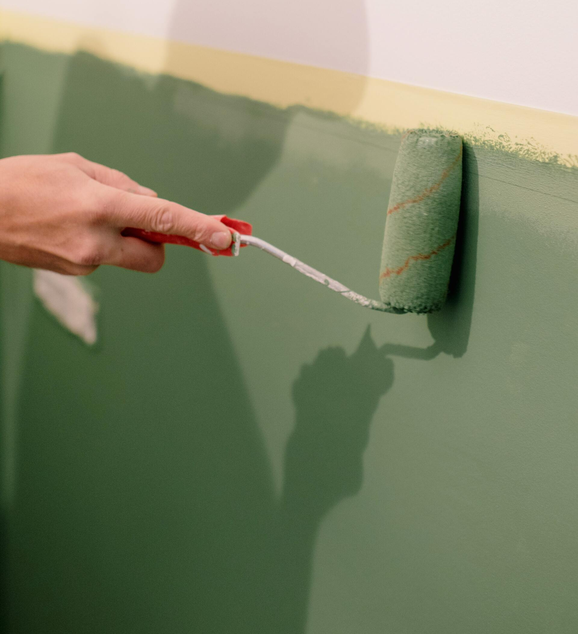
> Could you tell me whether the red roller handle located at x=188, y=241 would fit into a gap 0.4 inches wide? Write 1 for yes and 0 for no.
0
> How broad is the paint roller located at x=402, y=236? Reply in plain English.
The real-world width of the paint roller located at x=402, y=236 is close to 3.8 inches.
